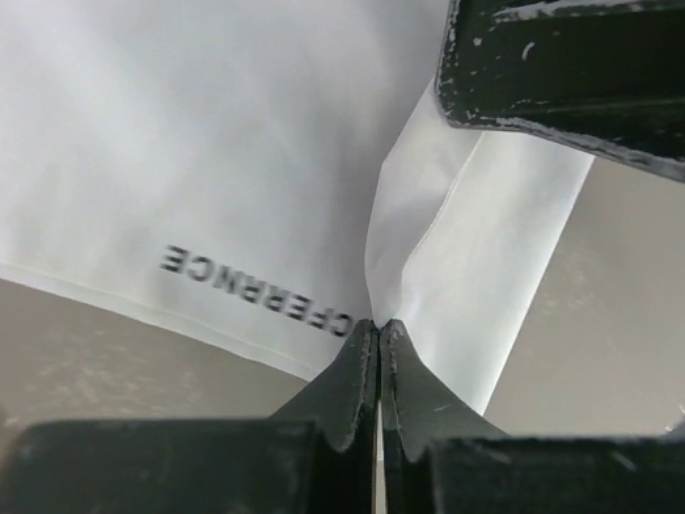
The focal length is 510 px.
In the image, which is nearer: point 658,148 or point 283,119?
point 658,148

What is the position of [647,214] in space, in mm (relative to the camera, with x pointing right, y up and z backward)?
(110, 15, -177)

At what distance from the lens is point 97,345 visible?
164mm

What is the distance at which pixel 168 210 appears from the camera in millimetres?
163

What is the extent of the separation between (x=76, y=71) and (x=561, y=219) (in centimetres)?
16.1

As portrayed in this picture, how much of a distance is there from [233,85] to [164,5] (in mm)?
30

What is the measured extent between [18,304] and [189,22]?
100 millimetres

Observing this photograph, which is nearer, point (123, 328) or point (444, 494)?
point (444, 494)

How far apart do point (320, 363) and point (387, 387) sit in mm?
78

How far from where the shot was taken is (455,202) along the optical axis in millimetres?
164

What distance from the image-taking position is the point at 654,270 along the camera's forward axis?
17.9 cm

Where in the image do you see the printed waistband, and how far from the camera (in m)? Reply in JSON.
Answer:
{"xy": [266, 287], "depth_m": 0.167}

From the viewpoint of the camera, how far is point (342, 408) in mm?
84

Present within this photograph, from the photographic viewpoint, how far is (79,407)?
16.5cm

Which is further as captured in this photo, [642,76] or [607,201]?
[607,201]

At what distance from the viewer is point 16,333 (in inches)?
6.35

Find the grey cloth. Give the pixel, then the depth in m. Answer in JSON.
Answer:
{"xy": [215, 108], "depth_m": 0.162}

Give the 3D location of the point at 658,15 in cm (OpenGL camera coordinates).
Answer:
(4.3, 3.3, -6.7)

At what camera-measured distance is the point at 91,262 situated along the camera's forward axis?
16.2 centimetres
